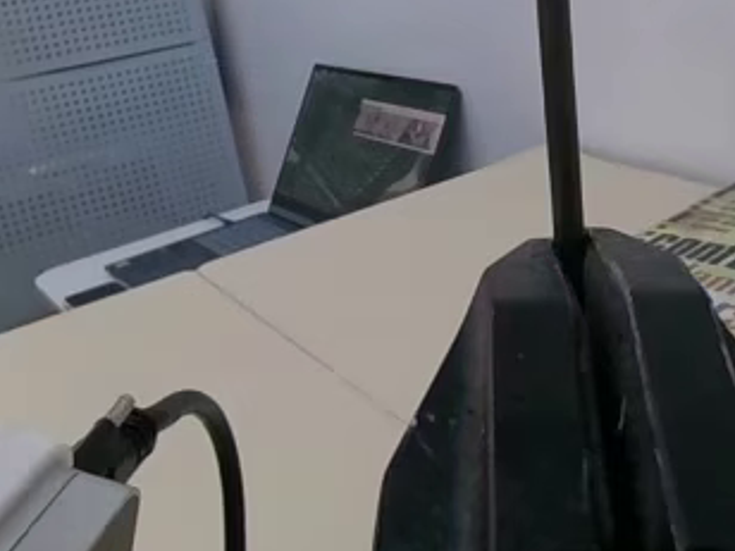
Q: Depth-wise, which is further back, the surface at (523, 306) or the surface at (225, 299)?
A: The surface at (225, 299)
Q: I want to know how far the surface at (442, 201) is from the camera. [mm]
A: Approx. 907 mm
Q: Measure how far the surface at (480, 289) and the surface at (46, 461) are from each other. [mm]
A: Approx. 112 mm
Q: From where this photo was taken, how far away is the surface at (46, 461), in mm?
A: Approx. 168 mm
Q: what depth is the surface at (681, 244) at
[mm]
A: Approx. 641 mm
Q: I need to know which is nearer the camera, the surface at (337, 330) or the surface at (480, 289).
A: The surface at (480, 289)
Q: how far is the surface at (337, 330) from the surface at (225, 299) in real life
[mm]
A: Approx. 126 mm
